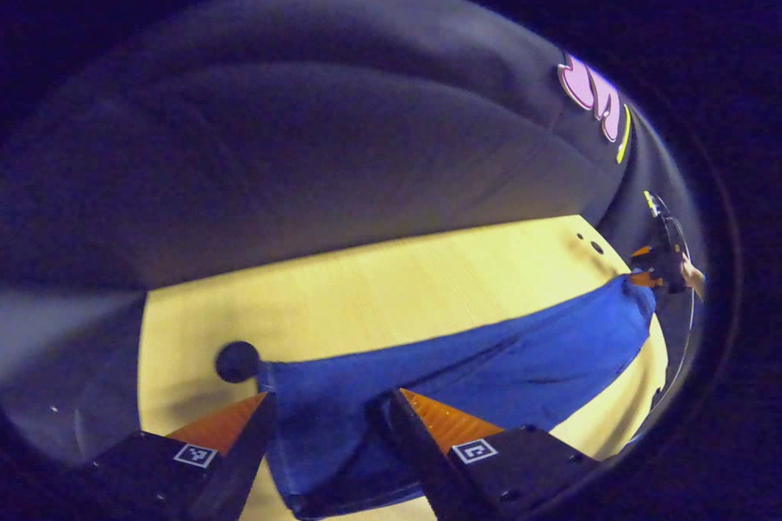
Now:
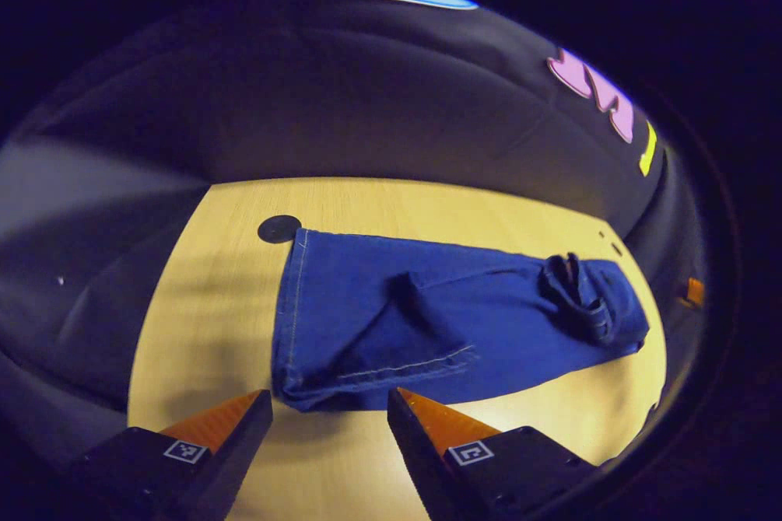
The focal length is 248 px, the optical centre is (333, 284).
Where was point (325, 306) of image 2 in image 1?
[309, 445]
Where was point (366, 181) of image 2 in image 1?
[319, 259]
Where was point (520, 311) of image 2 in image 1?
[509, 391]
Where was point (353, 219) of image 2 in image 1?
[313, 323]
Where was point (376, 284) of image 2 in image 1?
[354, 411]
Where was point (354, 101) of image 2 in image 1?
[275, 183]
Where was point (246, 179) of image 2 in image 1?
[180, 284]
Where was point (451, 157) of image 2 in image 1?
[419, 215]
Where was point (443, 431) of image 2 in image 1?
on the gripper
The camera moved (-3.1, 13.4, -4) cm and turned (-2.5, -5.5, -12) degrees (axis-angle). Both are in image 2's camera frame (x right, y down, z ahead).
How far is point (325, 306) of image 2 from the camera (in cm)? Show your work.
Same point in image 1: (309, 445)
Lens distortion: too large to triangulate
Estimated depth ≈ 23.9 cm
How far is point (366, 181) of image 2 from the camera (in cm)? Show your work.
Same point in image 1: (319, 259)
Lens distortion: too large to triangulate
Estimated depth ≈ 36.2 cm
